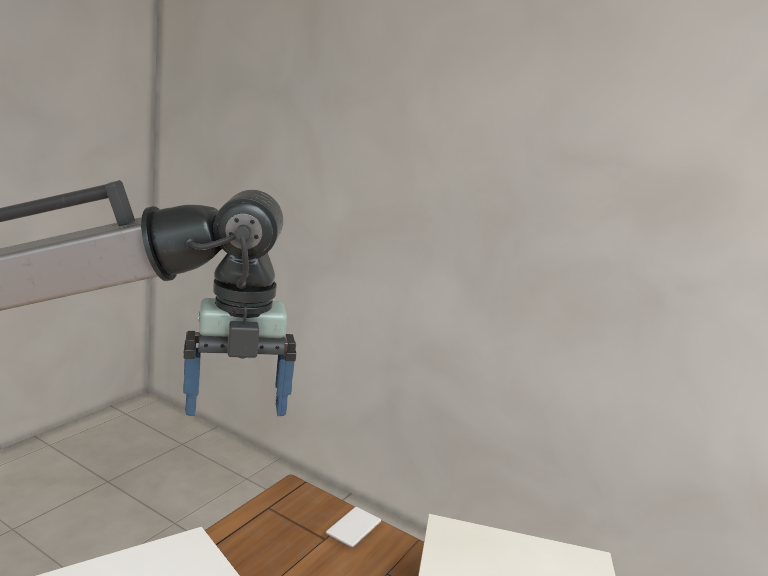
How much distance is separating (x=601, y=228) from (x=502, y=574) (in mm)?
1212

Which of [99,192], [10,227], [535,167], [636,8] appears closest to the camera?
[99,192]

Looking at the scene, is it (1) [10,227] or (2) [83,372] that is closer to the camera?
(1) [10,227]

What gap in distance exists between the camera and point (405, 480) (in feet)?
7.859

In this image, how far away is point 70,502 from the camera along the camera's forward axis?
2285 millimetres

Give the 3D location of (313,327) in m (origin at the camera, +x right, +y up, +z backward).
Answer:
(-0.263, -0.147, -2.483)

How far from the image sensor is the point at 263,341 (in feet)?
2.473

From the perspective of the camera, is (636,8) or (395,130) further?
(395,130)

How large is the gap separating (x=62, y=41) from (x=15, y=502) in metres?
1.580

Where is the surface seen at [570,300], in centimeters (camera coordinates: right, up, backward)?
(54.5, -3.7, -194.7)

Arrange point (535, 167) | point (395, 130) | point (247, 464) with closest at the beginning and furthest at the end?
point (535, 167) < point (395, 130) < point (247, 464)

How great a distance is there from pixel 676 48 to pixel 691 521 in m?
1.288

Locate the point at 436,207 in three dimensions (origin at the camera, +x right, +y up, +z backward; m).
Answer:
(0.167, 0.256, -2.118)

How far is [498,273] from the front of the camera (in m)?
2.050

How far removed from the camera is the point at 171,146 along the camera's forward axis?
8.830 ft

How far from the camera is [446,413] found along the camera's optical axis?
224.8cm

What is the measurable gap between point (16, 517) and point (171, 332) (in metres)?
0.960

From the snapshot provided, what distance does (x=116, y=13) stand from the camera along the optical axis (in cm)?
244.3

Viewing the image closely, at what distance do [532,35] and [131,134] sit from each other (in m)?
1.616

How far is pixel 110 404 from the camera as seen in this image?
9.569 feet

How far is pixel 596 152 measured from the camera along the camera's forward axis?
182.8cm

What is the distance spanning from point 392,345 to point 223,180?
93.4cm

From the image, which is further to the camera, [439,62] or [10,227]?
[10,227]
